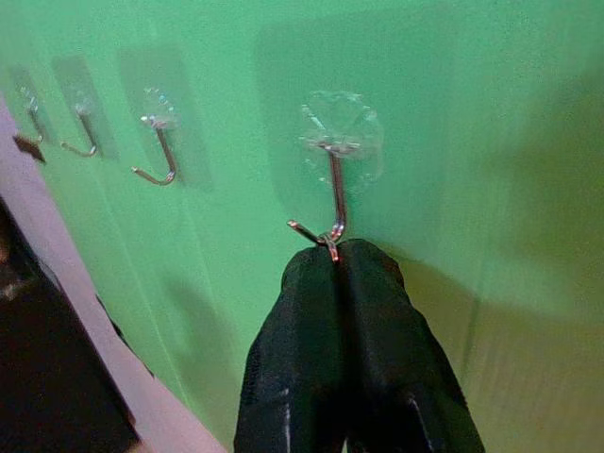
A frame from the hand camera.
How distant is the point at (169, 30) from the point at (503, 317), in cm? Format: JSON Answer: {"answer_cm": 13.0}
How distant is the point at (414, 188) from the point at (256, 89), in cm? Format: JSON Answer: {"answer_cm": 5.4}
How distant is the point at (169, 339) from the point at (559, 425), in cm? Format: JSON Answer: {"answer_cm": 27.4}
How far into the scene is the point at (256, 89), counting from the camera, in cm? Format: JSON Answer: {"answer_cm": 10.9}
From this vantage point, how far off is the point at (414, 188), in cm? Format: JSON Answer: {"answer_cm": 8.9}
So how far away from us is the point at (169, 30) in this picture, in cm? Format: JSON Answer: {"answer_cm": 12.5}
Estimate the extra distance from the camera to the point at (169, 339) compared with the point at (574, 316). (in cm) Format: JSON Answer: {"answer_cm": 22.6}
